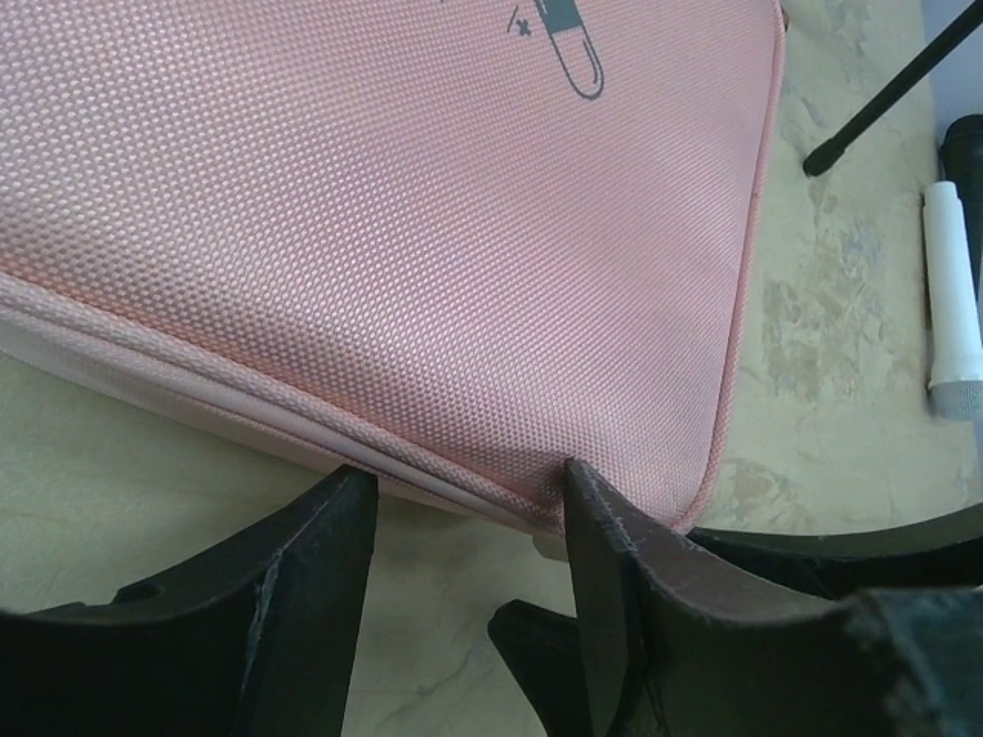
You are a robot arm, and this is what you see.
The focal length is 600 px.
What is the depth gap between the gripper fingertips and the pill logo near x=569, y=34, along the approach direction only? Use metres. Approximately 0.102 m.
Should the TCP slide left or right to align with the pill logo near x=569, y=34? Right.
